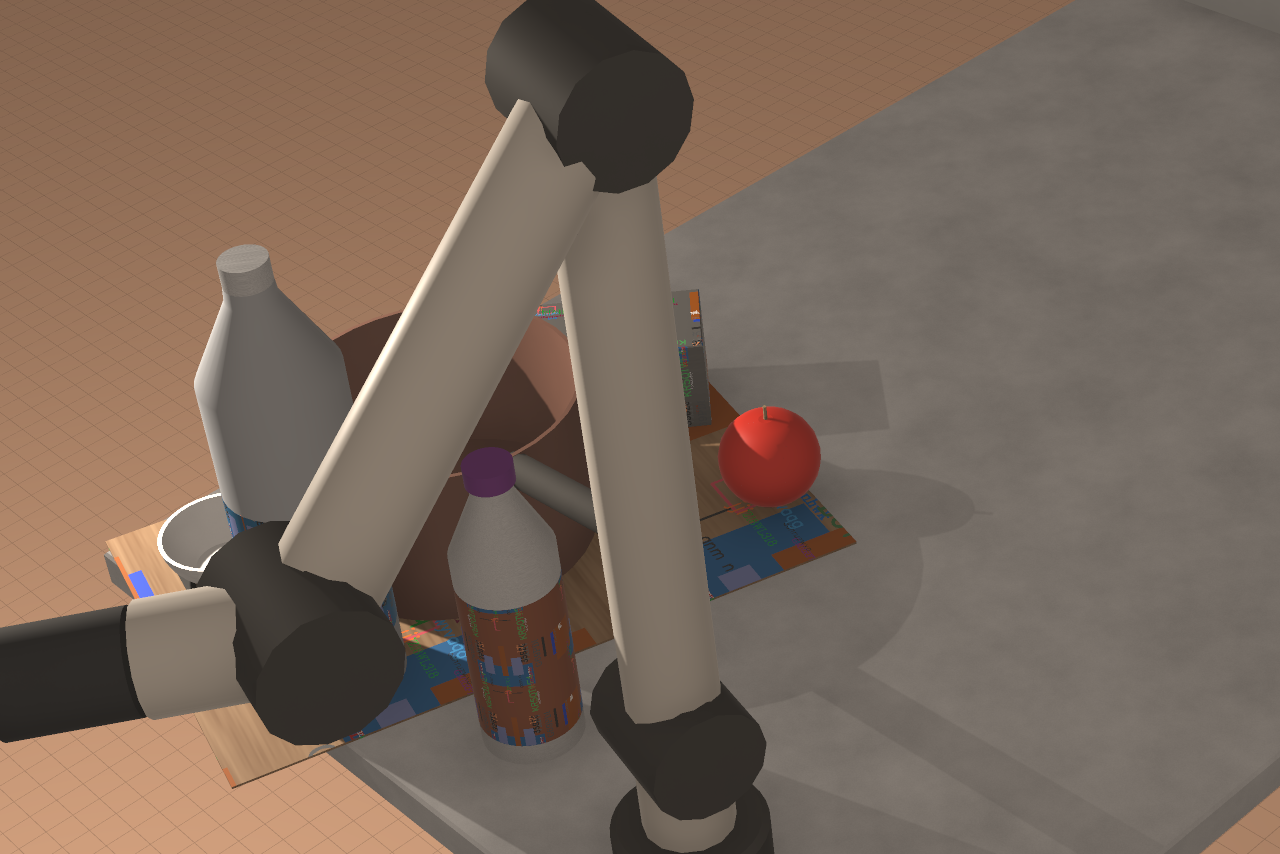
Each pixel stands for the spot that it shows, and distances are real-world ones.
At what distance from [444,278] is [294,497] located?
399mm

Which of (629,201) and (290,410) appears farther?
(290,410)

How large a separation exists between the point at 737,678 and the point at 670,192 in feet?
6.67

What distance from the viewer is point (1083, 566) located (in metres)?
1.66

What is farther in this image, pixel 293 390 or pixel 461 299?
pixel 293 390

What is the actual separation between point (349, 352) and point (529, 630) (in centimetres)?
33.5

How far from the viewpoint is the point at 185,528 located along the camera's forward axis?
1760 millimetres

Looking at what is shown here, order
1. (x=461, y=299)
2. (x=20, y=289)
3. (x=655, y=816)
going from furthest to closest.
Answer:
(x=20, y=289) → (x=655, y=816) → (x=461, y=299)

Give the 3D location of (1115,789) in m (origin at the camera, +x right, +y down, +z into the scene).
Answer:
(0.274, 0.209, 1.498)

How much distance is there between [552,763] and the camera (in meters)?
1.57

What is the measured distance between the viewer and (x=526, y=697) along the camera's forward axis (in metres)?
1.54

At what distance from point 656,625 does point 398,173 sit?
95.70 inches

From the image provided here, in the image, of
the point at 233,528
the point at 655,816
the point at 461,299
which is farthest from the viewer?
the point at 233,528

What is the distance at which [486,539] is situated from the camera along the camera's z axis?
4.856ft

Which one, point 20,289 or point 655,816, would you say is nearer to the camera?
point 655,816

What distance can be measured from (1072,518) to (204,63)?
8.566ft

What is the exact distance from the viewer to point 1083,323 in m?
1.88

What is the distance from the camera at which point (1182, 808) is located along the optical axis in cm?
148.1

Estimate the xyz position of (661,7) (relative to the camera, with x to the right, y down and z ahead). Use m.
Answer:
(0.033, -0.650, 4.035)

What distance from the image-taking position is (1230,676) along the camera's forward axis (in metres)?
1.56

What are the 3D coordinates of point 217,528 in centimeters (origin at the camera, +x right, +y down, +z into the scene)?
(-28.7, 6.9, 177.0)

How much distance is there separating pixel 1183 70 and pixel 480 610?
36.99 inches

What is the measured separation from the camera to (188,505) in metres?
1.76
